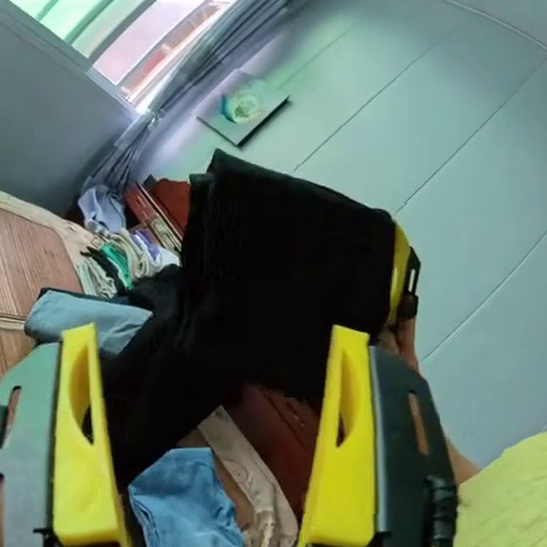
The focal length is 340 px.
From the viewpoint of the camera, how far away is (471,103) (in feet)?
4.309

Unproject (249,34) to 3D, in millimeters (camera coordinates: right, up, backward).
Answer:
(-89, 1548, -1950)

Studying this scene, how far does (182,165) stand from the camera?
1.998 meters

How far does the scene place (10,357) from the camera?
1.742ft

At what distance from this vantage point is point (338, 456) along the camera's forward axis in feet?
0.239

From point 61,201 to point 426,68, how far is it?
2252mm

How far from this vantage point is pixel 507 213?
111.6 centimetres

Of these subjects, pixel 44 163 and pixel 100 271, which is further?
pixel 44 163

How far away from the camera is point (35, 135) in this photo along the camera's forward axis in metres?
1.594

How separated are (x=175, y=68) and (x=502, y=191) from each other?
6.005 ft

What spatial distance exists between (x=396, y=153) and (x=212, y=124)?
1.112 meters

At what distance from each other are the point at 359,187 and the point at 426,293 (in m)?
0.515

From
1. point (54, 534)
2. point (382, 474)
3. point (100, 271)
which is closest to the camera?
point (54, 534)

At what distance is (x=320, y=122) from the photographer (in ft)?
5.341

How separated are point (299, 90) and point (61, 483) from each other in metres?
2.018

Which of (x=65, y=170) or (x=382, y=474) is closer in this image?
(x=382, y=474)

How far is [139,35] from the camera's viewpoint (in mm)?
1782

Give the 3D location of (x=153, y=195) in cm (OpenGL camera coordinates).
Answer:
(-67.0, 46.5, -186.9)

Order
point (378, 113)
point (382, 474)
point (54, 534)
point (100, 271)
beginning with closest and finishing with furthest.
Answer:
1. point (54, 534)
2. point (382, 474)
3. point (100, 271)
4. point (378, 113)

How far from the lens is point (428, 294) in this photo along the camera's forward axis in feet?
3.763

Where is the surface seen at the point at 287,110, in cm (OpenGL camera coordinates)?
(9.6, 87.3, -175.2)

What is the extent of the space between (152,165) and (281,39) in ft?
3.939

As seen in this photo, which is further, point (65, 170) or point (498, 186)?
point (65, 170)
